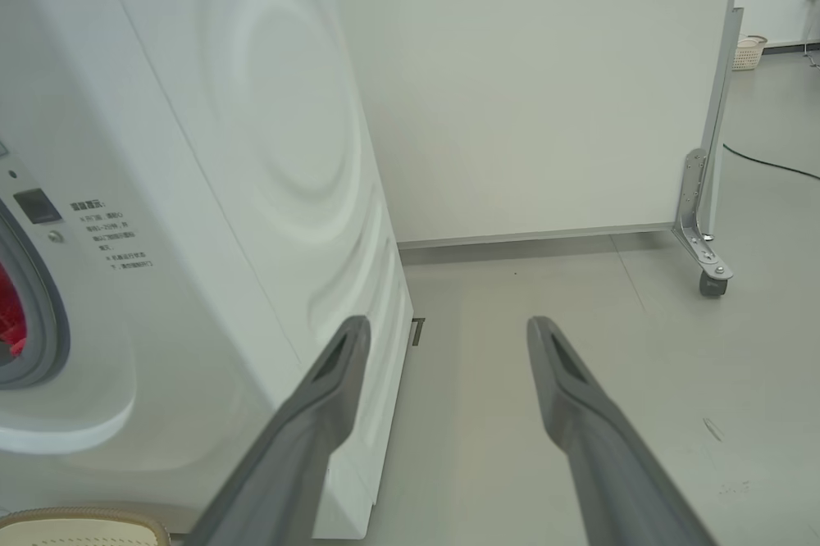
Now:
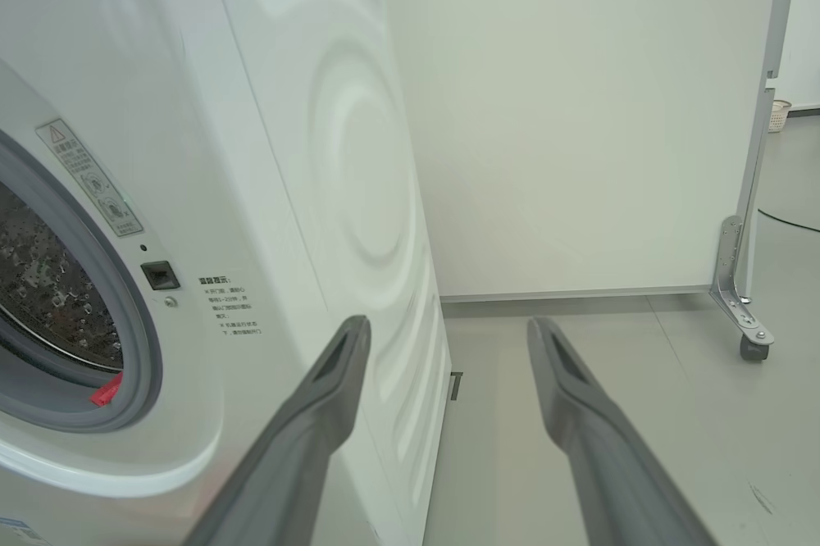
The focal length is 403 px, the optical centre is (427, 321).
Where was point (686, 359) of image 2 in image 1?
[646, 298]
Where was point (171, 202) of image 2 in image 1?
[21, 112]
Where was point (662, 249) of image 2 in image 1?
[626, 186]
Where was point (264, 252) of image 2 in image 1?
[139, 169]
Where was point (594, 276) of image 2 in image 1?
[557, 216]
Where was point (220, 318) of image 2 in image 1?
[104, 250]
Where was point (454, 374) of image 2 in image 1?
[416, 320]
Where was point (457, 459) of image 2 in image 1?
[417, 403]
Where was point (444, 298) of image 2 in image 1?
[402, 245]
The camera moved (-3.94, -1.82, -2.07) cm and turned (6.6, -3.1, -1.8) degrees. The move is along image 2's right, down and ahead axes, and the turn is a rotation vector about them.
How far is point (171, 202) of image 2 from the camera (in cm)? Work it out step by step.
In image 1: (21, 112)
Lens distortion: too large to triangulate
Depth by eye: about 23.8 cm
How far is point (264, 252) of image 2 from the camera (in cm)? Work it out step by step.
In image 1: (139, 169)
Lens distortion: small
Without the rotation = (139, 169) rotated by (-6.6, 3.1, 1.8) degrees = (184, 216)
Shift in x = 184 - 264 = -80 px
Pixels from centre = 184 - 427 = -243 px
Depth = (focal length * move right - pixels from centre * move ahead) / shift = (403 * (-3.94) - (-243) * (-2.07)) / (-80) = (-1587.82 - 503.01) / (-80) = -2090.83 / (-80) = 26.1 cm
